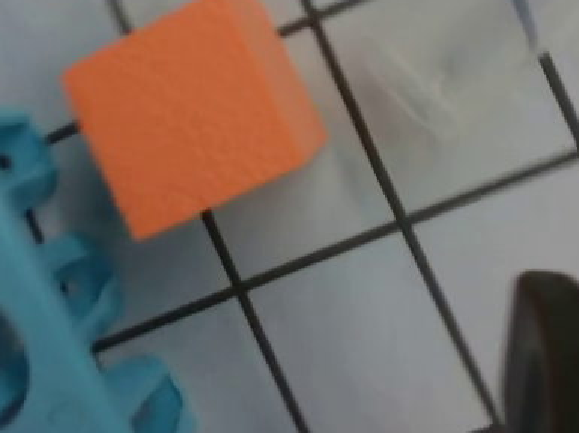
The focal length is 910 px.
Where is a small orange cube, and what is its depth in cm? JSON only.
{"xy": [196, 113], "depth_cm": 16.2}
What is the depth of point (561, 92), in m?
0.182
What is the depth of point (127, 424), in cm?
15.7
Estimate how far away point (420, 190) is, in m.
0.189
